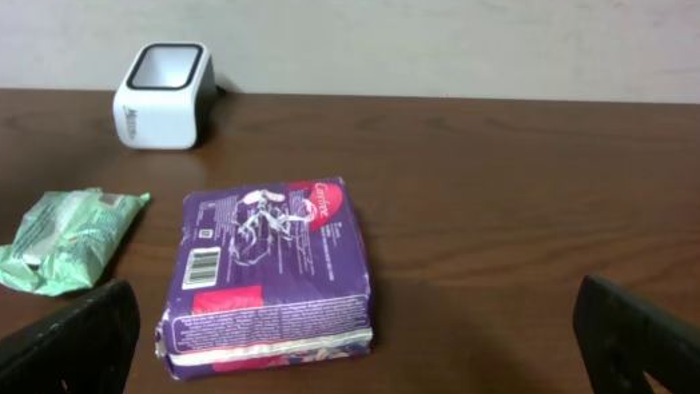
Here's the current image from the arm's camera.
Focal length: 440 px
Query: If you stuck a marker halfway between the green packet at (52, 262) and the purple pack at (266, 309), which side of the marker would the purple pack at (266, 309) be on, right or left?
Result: right
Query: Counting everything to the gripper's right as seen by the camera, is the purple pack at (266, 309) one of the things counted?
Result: no
